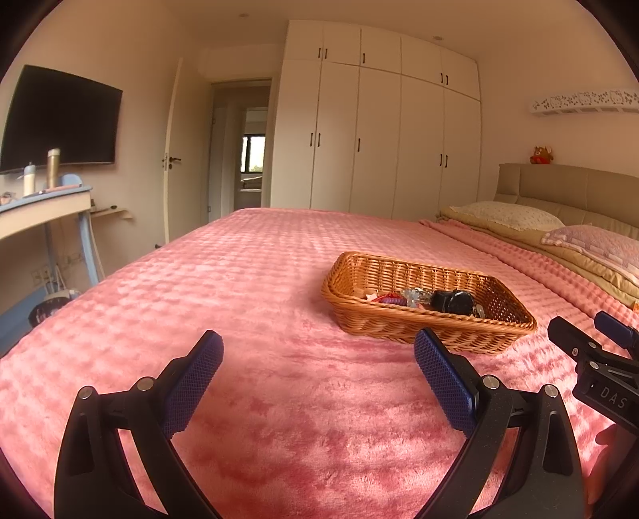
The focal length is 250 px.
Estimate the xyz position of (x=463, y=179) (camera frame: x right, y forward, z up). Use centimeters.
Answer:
(144.6, 206.7, 85.6)

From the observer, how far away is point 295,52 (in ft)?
5.366

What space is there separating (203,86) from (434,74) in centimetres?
247.2

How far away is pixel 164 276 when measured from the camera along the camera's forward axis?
0.387m

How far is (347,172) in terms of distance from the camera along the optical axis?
6.691ft

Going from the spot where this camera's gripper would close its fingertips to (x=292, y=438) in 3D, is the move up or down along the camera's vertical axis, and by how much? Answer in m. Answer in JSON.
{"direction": "down", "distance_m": 0.094}

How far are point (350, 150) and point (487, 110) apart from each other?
5.239ft

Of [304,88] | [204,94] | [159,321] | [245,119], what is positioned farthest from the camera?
[245,119]

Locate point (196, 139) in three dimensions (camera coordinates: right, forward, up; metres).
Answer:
(-1.356, 2.209, 1.376)

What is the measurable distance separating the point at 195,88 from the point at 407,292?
9.151 feet

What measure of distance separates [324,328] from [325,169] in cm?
194.5

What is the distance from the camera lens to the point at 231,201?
12.225 feet

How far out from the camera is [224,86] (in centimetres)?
226.6

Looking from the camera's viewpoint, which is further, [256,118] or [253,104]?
[256,118]

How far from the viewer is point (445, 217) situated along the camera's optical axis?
1.504 m

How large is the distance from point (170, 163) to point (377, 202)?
1931 millimetres

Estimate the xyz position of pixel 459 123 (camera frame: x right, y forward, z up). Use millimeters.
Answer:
(1409, 1881, 1414)

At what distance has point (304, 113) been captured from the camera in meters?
1.850

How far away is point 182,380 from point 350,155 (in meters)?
2.184

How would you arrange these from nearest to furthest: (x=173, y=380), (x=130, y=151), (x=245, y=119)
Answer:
(x=173, y=380)
(x=130, y=151)
(x=245, y=119)

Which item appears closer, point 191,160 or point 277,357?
point 277,357

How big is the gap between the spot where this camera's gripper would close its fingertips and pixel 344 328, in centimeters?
17.1

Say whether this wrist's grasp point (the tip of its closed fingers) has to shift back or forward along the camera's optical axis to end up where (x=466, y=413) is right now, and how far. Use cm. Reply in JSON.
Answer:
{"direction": "back", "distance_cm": 7.1}

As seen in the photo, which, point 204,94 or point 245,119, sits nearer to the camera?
point 204,94

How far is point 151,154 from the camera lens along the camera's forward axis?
61.51 inches

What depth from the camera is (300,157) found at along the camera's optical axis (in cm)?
197.6

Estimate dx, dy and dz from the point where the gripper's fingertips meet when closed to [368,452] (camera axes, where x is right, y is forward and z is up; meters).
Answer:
(0.036, 0.007, -0.103)
